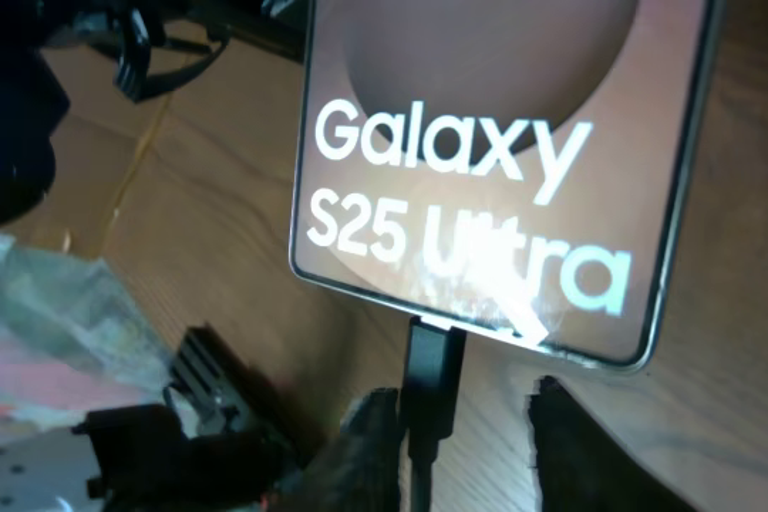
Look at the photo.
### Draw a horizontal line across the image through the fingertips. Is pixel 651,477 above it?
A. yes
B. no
B.

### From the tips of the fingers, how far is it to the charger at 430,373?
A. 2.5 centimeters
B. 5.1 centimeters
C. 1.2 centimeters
C.

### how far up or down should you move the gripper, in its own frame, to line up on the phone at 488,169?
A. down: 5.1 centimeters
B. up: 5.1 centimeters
B.

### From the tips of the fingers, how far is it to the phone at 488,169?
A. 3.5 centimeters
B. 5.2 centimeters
B.

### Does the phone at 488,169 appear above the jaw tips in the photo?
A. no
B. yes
B.

